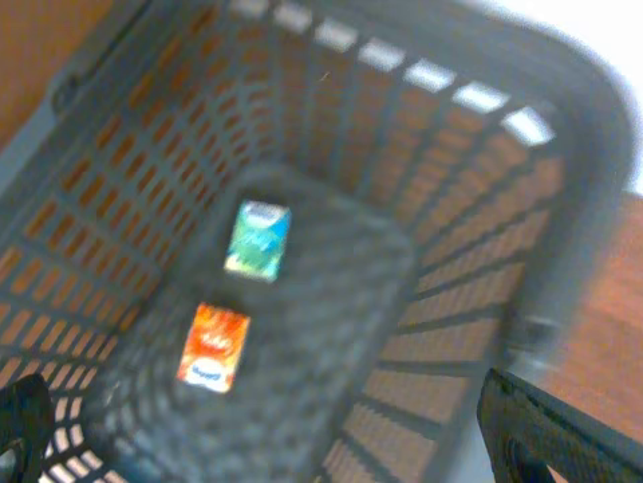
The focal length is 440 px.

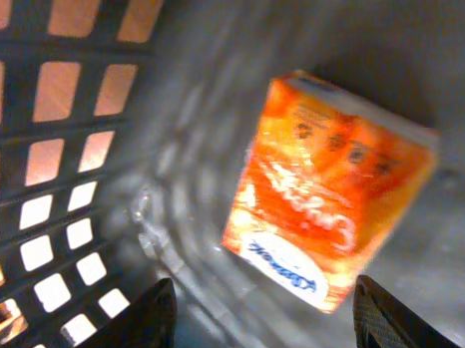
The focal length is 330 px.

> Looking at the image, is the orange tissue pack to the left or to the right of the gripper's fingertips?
right
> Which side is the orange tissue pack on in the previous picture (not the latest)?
left
